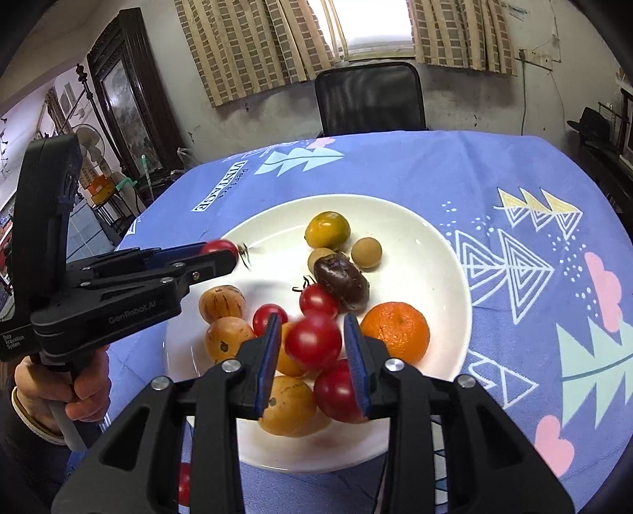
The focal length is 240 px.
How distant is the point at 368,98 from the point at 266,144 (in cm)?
69.6

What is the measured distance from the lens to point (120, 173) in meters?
1.474

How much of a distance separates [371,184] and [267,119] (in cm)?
113.5

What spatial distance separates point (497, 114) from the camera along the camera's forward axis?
774 millimetres

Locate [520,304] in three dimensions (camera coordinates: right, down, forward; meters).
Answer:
(0.175, 0.039, 0.148)

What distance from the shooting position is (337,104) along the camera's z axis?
848 mm

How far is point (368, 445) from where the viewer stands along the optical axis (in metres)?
0.101

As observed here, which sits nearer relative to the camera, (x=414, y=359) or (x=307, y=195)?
(x=414, y=359)

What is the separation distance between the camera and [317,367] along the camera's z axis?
12.8cm

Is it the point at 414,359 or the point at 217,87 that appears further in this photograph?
the point at 217,87

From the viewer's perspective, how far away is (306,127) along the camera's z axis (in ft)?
3.790

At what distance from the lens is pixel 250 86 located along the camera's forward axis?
38.98 inches

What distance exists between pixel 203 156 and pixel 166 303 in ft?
5.408

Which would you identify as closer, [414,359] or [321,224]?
[414,359]

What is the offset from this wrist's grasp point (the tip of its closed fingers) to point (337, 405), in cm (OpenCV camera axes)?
(1.2, 4.5, -1.3)

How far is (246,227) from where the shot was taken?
269 mm

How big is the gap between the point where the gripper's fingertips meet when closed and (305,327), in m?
0.006

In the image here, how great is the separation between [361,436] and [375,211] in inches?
7.75

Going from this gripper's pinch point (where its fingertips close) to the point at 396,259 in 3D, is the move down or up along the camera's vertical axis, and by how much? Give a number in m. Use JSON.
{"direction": "up", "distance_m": 0.036}

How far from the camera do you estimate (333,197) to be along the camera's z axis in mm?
259

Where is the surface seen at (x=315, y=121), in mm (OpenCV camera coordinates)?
(8, -710, 1119)

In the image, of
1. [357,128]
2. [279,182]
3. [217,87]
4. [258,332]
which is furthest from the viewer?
[217,87]

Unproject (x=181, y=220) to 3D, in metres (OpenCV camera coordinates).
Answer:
(-0.237, -0.067, 0.388)

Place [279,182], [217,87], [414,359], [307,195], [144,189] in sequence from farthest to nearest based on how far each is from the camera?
[144,189] > [217,87] > [279,182] > [307,195] > [414,359]

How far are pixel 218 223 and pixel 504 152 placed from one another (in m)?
0.469

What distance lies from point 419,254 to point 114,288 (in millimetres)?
214

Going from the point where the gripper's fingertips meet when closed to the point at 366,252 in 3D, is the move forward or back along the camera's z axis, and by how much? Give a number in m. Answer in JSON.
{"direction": "forward", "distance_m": 0.074}
